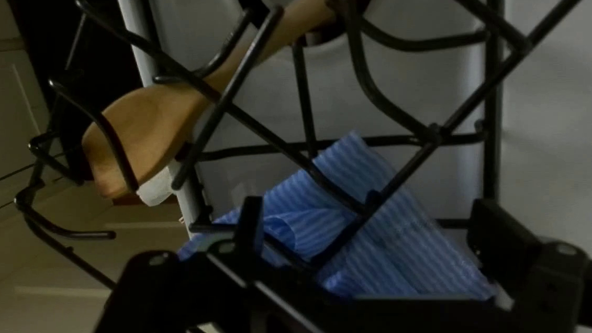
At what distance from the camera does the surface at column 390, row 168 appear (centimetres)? 25.4cm, roughly.
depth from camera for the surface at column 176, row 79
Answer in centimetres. It's 27.2cm away.
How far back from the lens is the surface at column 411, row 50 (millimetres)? Looks like 230mm.
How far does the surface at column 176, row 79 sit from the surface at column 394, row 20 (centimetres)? Around 15.4cm, point to point.
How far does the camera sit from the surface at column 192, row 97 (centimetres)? Roughly 27.2cm.
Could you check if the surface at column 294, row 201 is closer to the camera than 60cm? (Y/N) Y
